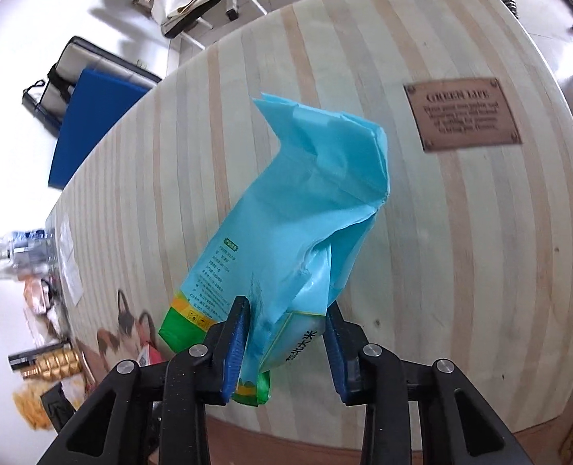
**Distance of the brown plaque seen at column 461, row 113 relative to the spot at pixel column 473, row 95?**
18mm

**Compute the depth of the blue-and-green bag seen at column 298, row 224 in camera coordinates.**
110mm

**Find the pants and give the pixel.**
not in frame

